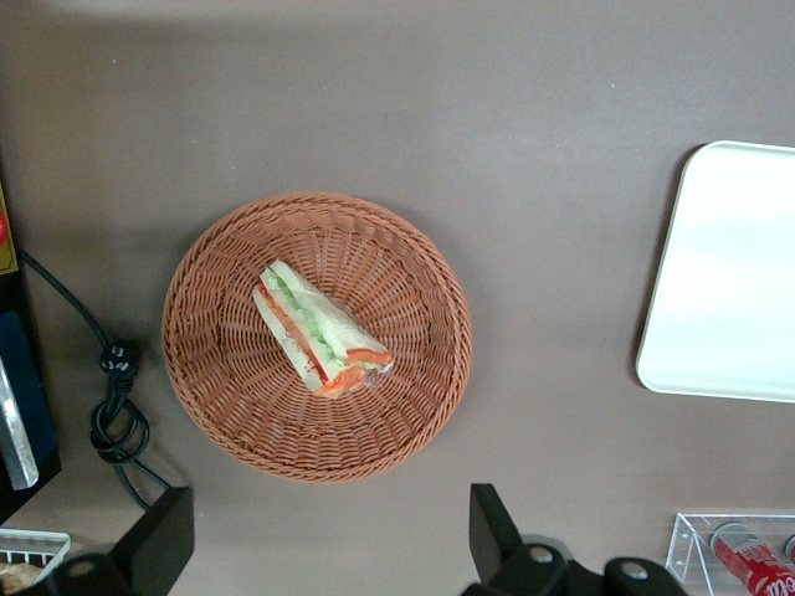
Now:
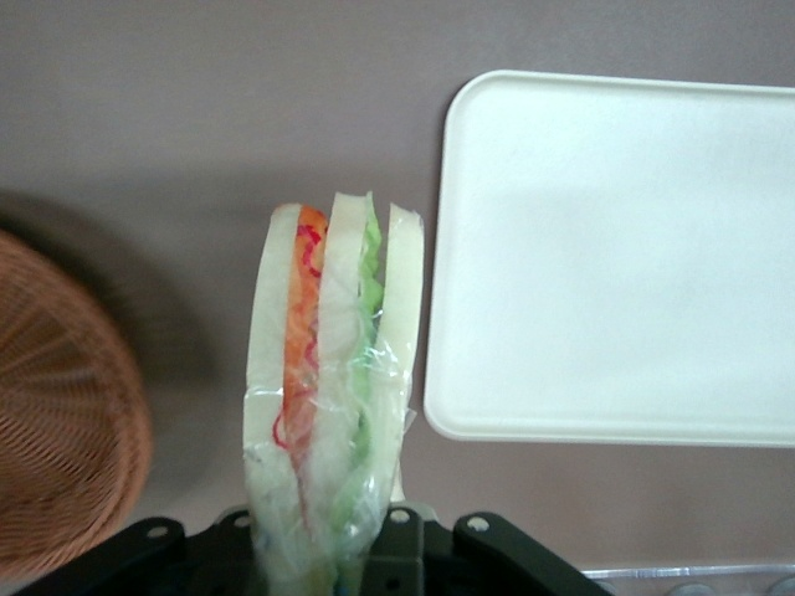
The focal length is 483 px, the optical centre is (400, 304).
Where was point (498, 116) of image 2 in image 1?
[713, 168]
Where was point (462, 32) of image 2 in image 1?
[697, 116]
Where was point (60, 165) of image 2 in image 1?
[422, 186]
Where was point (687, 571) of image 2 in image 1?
out of view
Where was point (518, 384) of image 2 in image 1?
[702, 355]
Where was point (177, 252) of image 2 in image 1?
[485, 248]
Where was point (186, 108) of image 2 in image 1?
[514, 153]
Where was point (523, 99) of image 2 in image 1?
[731, 159]
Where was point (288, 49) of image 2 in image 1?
[587, 120]
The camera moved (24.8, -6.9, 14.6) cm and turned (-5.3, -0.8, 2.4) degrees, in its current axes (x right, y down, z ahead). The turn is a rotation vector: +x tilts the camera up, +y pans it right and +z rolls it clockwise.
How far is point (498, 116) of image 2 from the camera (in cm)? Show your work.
Match in image 1: (713, 168)
Lens distortion: small
Without the rotation = (713, 168) rotated by (5.3, 0.8, -2.4) degrees = (726, 103)
Parallax in x = 726 − 498 = 228 px
Pixels from centre = 726 − 400 = 326 px
Depth = (focal length × move right − pixels from centre × move ahead) / parallax = (483 × 24.8 − 326 × 14.6) / 228 = (11978.4 − 4759.6) / 228 = 7218.8 / 228 = 31.7 cm
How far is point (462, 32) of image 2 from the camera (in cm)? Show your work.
Match in image 1: (697, 116)
Lens distortion: small
Without the rotation = (697, 116) rotated by (5.3, 0.8, -2.4) degrees = (710, 47)
Parallax in x = 710 − 462 = 248 px
Pixels from centre = 710 − 400 = 310 px
Depth = (focal length × move right − pixels from centre × move ahead) / parallax = (483 × 24.8 − 310 × 14.6) / 248 = (11978.4 − 4526) / 248 = 7452.4 / 248 = 30.0 cm
